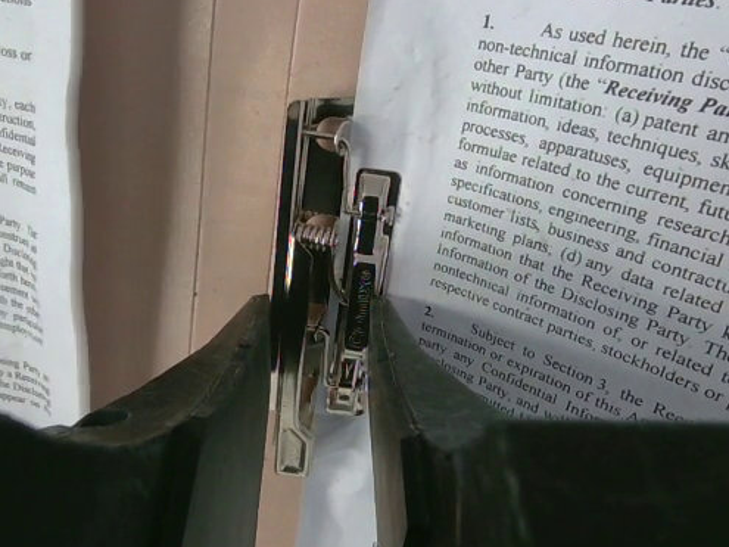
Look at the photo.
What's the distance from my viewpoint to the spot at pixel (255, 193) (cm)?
Maybe 15.0 centimeters.
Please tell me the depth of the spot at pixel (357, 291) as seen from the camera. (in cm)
Roughly 14.4 centimeters from the viewpoint.
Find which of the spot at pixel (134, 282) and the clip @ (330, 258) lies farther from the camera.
The spot at pixel (134, 282), by depth.
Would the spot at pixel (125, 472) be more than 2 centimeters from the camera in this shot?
yes
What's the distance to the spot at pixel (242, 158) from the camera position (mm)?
The depth is 148 millimeters.
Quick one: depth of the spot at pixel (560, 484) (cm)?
About 3.2 centimeters.
